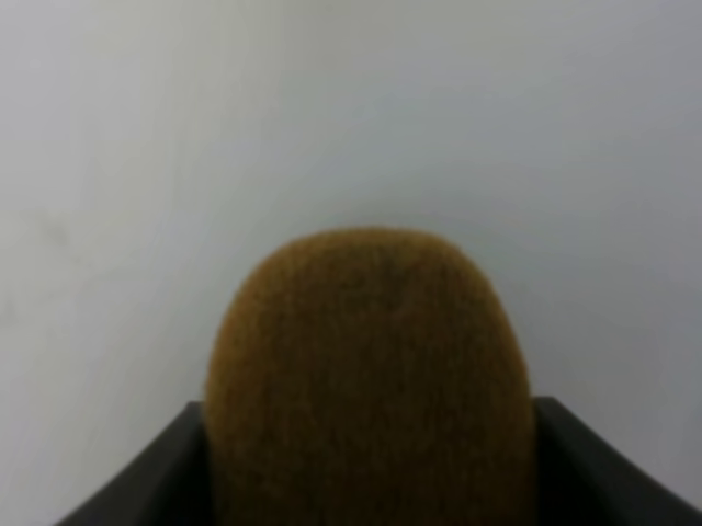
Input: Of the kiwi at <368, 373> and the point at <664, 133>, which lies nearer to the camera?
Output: kiwi at <368, 373>
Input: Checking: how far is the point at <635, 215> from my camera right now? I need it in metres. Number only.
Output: 0.145
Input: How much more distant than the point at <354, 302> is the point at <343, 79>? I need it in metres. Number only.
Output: 0.033
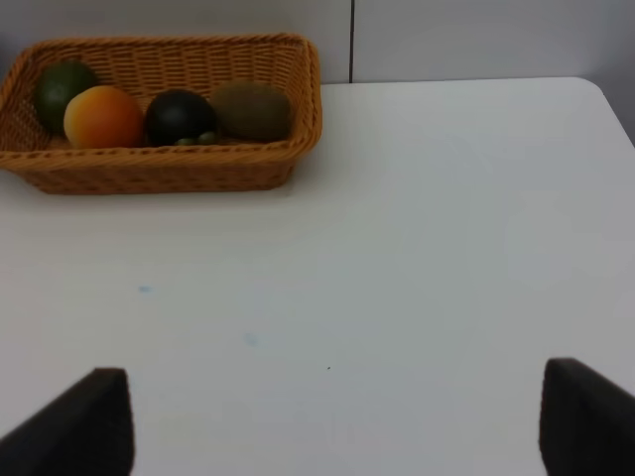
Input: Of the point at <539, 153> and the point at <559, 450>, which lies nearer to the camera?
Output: point at <559, 450>
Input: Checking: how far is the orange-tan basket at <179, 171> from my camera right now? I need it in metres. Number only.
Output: 0.513
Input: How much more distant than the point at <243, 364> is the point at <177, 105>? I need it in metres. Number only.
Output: 0.094
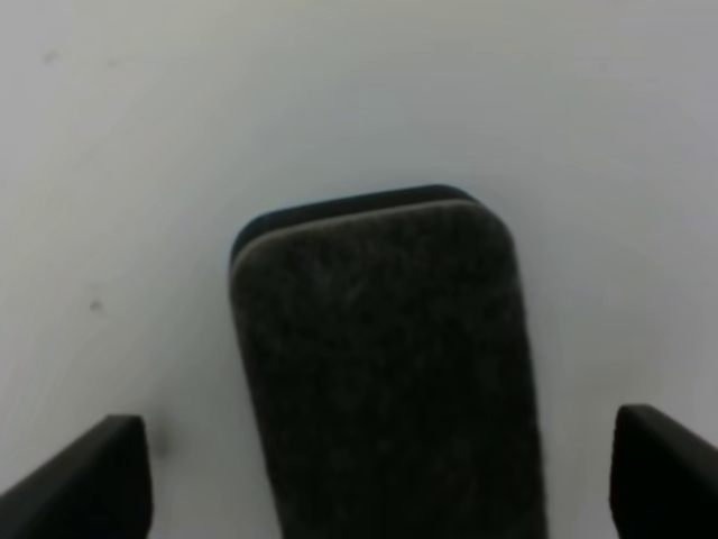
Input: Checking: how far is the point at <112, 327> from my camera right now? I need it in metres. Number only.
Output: 0.125
